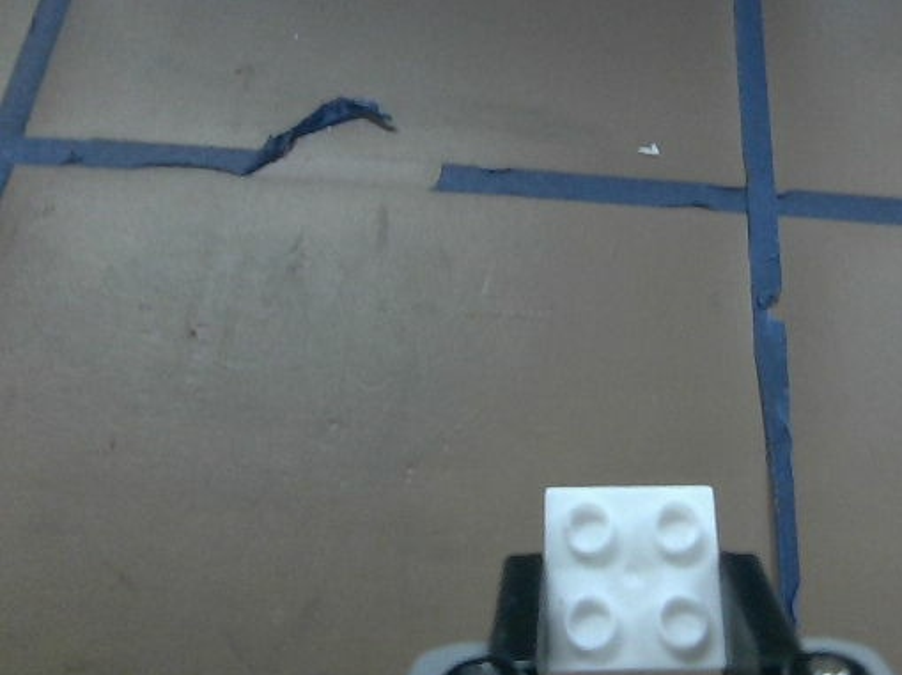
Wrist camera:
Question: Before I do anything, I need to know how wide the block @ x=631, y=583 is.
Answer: Something like 3.1 cm.

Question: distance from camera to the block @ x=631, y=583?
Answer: 14.7 cm from the camera.

